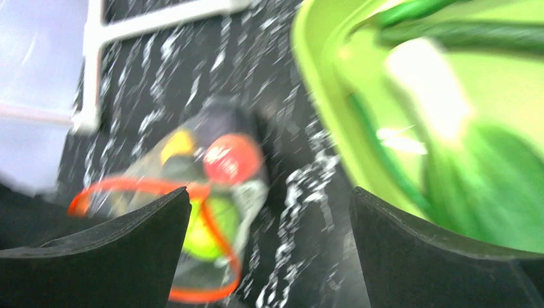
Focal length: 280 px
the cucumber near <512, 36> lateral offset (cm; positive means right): 23.7
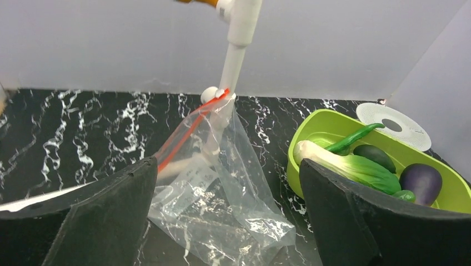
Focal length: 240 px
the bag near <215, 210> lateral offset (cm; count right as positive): -2.6
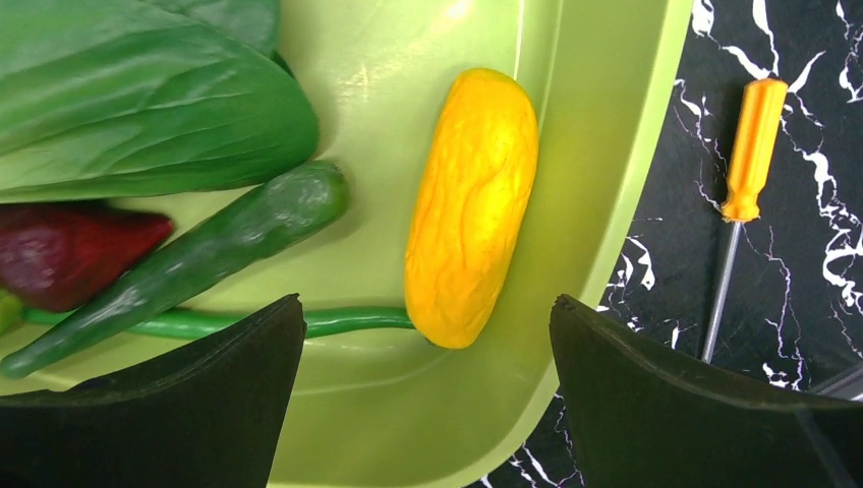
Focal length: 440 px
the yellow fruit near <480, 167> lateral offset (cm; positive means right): 2.2
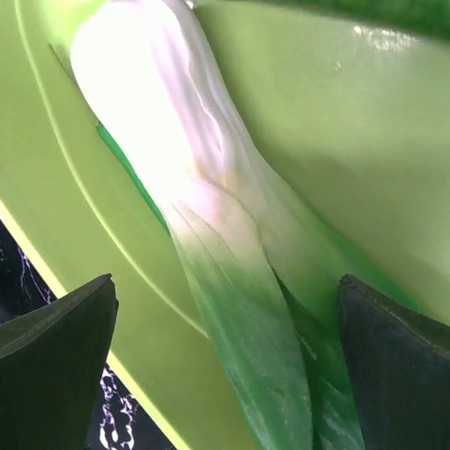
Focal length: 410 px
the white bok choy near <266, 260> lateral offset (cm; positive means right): 1.6
